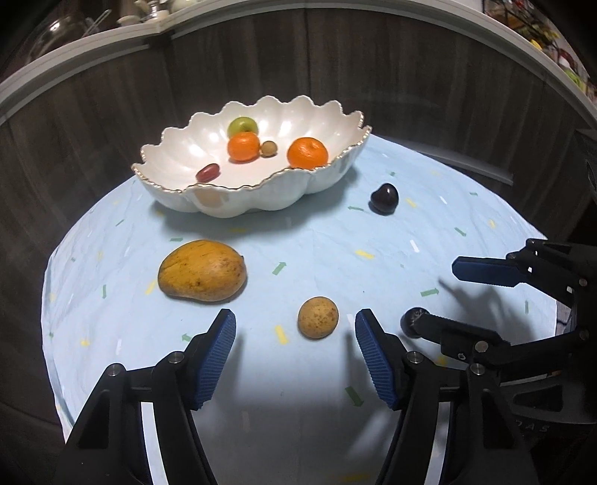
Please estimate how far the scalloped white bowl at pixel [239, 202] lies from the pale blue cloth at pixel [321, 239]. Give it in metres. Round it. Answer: ~0.08 m
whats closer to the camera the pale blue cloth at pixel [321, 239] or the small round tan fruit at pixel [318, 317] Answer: Should be the small round tan fruit.
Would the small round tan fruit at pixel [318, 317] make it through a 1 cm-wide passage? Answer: no
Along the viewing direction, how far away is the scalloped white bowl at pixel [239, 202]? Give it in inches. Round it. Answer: 7 in from the camera.
